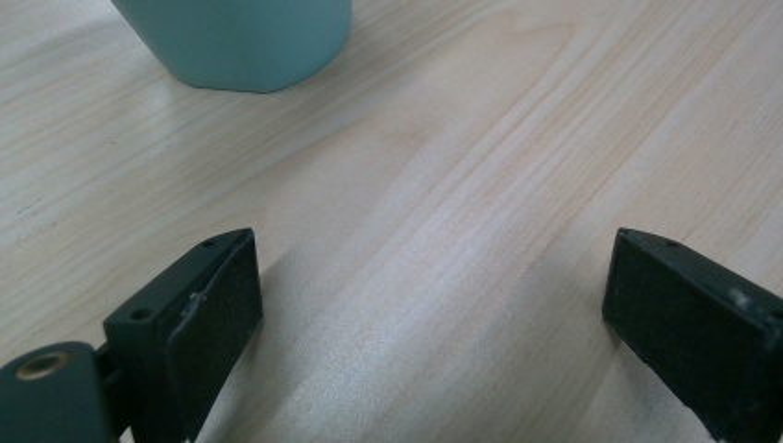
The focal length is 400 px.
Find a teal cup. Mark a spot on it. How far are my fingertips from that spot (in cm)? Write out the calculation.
Where the fingertips would meet: pixel (425, 248), depth ~ 11.4 cm
Teal cup: pixel (237, 45), depth ~ 11.8 cm
Forward = object depth - fingertip depth = 11.8 - 11.4 = 0.4 cm
Right of the fingertips ~ -5.5 cm
Down from the fingertips ~ -6.0 cm
Total distance = sqrt(forward**2 + right**2 + down**2) = sqrt(0.4**2 + (-5.5)**2 + (-6.0)**2) = 8.1 cm
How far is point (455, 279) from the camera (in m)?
0.107
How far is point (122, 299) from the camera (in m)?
0.104
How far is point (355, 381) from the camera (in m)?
0.096
